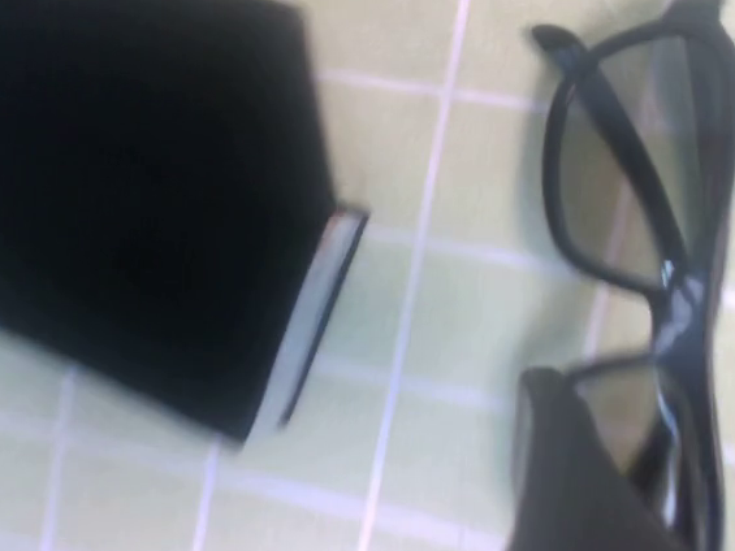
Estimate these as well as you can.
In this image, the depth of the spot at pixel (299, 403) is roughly twenty-three centimetres.
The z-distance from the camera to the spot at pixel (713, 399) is twenty centimetres.
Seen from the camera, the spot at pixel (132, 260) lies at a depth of twenty-two centimetres.
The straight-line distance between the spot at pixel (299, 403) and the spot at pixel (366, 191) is seven centimetres.
